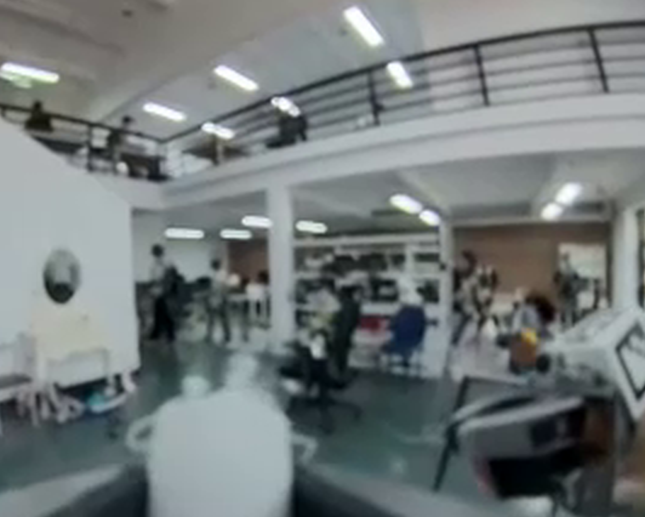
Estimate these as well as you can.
Estimate the distance from the camera to the surface at 18,234.
7.9 feet

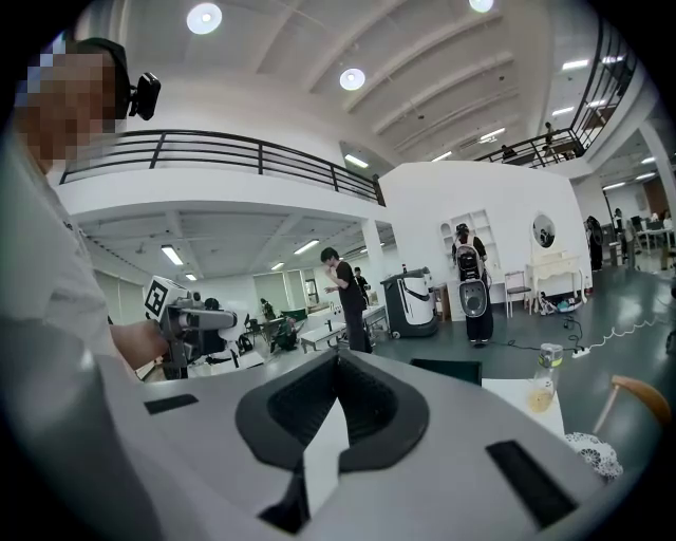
Estimate the distance from the camera to the box at 447,370.
1.4 feet

